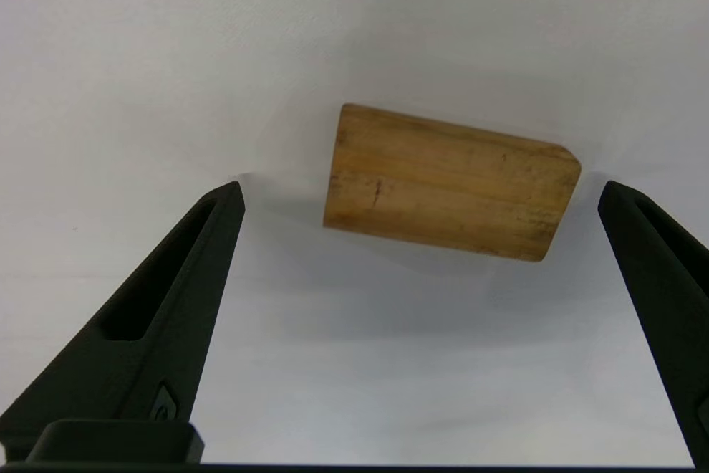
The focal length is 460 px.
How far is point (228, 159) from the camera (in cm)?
13.8
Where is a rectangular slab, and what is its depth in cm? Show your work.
Pixel: (452, 183)
Edges: (332, 163), (565, 210)
Apparent size = sqrt((565 - 332)^2 + (210 - 163)^2) = 238 px
True size: about 6.5 cm
Distance from the camera = focal length * true size / apparent size = 460 * 6.5 / 238 = 12.6 cm
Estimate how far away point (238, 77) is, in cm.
12.9
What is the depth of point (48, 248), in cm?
14.7
